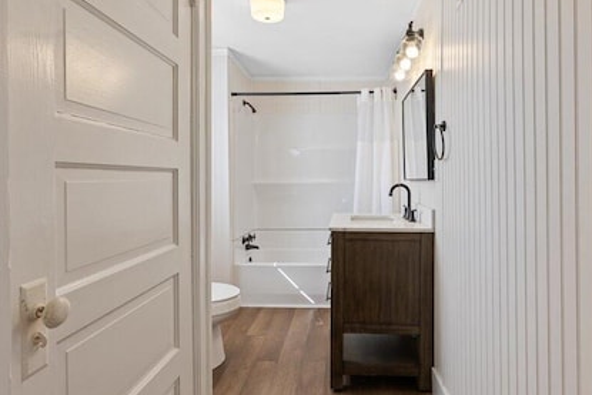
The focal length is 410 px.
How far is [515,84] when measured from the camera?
1098mm

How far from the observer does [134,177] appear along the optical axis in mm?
1230

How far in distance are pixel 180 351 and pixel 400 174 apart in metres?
2.94

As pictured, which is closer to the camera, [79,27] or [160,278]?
[79,27]

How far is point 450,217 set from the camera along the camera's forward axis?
6.16ft

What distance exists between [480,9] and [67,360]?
1.62 m

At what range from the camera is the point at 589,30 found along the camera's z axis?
2.46 ft

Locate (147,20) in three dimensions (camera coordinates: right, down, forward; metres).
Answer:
(-0.45, -0.55, 1.27)

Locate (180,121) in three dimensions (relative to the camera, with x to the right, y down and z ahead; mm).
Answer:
(-421, -283, 1530)

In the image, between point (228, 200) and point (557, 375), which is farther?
point (228, 200)

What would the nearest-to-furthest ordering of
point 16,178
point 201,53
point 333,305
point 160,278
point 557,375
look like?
point 16,178
point 557,375
point 160,278
point 201,53
point 333,305

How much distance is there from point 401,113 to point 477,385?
8.34ft

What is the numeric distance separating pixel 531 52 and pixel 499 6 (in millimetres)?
297

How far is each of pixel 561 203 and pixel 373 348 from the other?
1861 millimetres

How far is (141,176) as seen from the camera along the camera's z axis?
127 centimetres

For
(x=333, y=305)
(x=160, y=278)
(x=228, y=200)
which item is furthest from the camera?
(x=228, y=200)

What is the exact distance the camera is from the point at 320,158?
4643mm

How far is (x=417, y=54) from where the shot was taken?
8.21 ft

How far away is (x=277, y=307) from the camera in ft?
12.4

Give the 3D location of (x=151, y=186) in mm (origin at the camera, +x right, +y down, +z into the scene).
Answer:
(-451, -40, 1333)

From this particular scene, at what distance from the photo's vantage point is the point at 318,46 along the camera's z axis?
3416 mm

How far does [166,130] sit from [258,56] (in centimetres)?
257

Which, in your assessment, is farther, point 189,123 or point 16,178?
point 189,123
